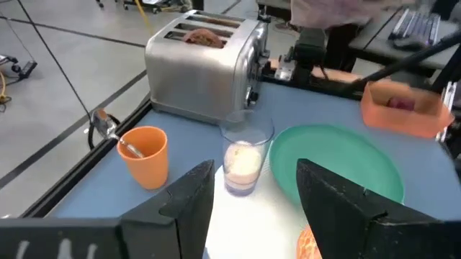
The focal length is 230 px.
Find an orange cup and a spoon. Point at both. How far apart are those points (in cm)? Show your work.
Orange cup: pixel (146, 137), depth ~ 42.1 cm
Spoon: pixel (104, 124), depth ~ 35.6 cm
Offset in the image plane ~ 4.5 cm
Depth offset = 42.1 - 35.6 = 6.5 cm
Total distance = sqrt(offset in the image plane**2 + depth offset**2) = sqrt(4.5**2 + 6.5**2) = 7.9 cm
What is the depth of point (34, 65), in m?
2.360
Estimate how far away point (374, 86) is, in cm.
66.0
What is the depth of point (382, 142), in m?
0.573
